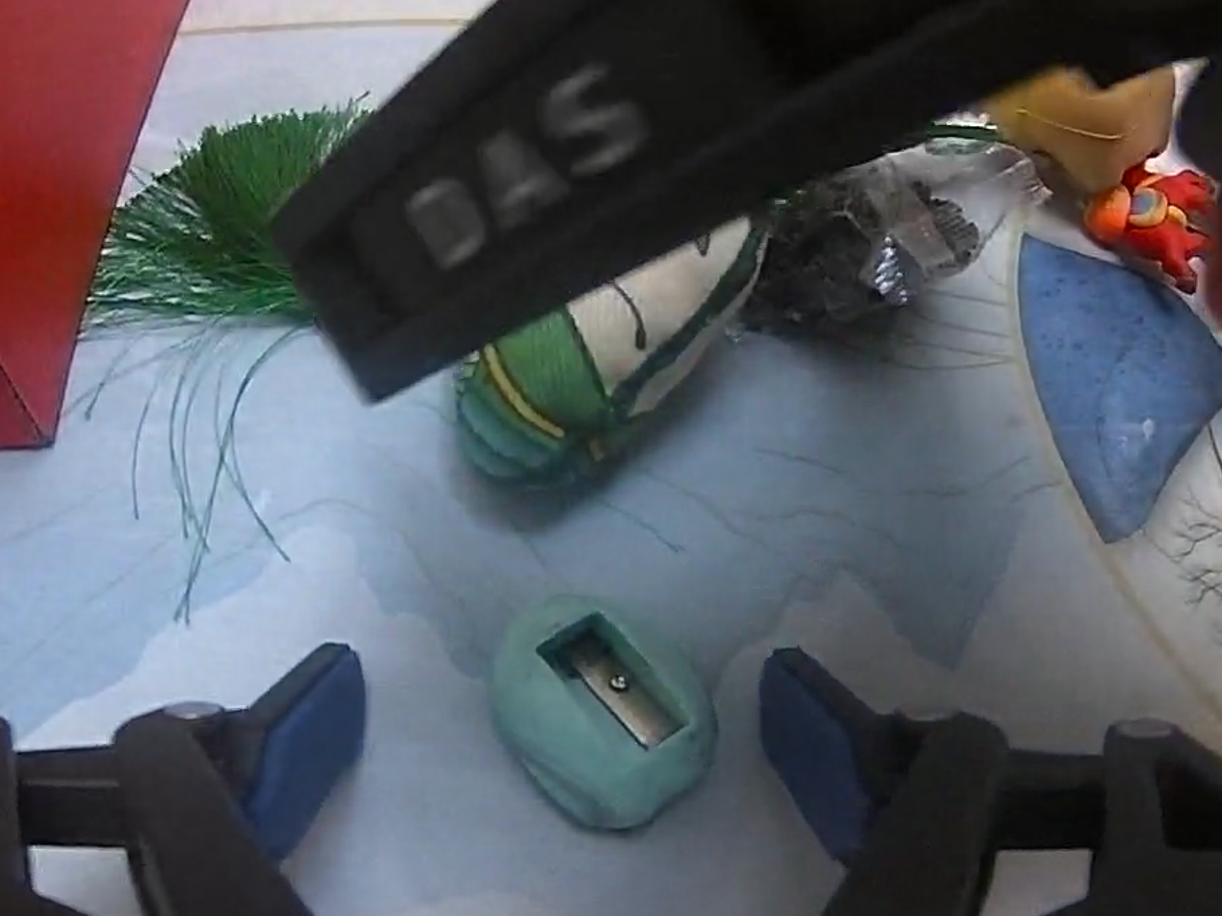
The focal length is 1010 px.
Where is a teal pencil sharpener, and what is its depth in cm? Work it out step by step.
Position in the image: (603, 728)
Opposite edges: (521, 616), (676, 803)
Apparent size = √((676 - 521)² + (803 - 616)²) = 243 px
Real size ≈ 3.8 cm
Depth = focal length × real size / apparent size = 1010 × 3.8 / 243 = 15.8 cm
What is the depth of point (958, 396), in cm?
21.6
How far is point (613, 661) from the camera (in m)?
0.156
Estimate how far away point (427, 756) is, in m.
0.162
